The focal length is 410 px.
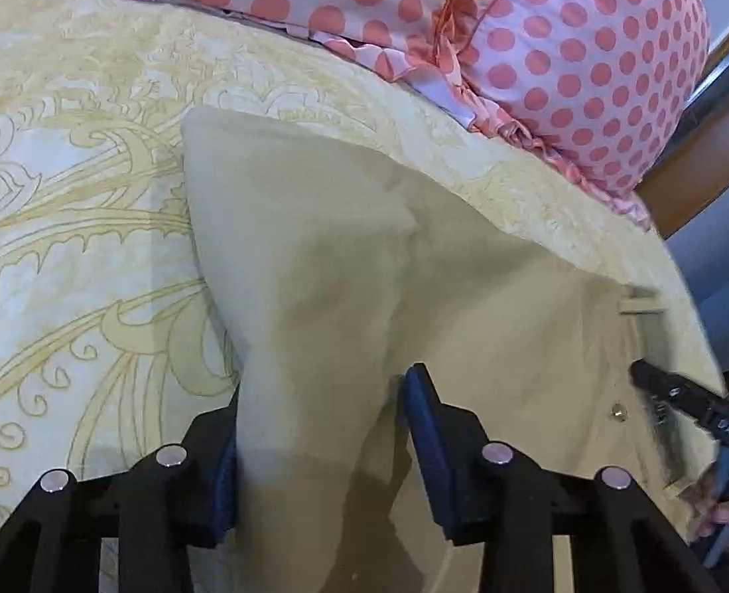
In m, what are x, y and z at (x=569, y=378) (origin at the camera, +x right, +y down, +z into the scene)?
(0.102, 0.041, 0.183)

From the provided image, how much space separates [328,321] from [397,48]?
274 millimetres

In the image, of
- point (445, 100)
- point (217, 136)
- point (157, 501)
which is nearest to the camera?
point (157, 501)

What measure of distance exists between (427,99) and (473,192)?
0.104 metres

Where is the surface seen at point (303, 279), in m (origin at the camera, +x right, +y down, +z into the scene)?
(-0.017, -0.005, 0.116)

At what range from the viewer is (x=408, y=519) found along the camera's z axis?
4.35 inches

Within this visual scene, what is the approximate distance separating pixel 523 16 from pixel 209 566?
0.475 metres

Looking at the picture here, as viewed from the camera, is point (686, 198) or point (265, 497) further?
point (686, 198)

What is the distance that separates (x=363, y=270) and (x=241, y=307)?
4.2cm

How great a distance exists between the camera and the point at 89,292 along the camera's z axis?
0.108 metres

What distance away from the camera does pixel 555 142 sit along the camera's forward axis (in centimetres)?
41.5

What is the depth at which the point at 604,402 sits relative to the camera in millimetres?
197

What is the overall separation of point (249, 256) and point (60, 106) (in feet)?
0.407

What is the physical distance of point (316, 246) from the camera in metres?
0.123

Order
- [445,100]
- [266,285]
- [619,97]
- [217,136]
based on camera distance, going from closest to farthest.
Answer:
[266,285], [217,136], [445,100], [619,97]

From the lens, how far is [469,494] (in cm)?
7.1

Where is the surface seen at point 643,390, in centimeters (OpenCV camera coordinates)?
(20.3, 7.0, 24.1)

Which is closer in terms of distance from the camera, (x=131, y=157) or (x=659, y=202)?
(x=131, y=157)

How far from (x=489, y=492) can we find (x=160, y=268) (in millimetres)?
118

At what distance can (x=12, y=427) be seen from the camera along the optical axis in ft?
0.251

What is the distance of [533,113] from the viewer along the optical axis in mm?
377

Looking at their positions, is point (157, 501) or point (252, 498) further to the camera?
point (252, 498)

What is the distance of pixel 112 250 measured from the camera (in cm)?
11.8
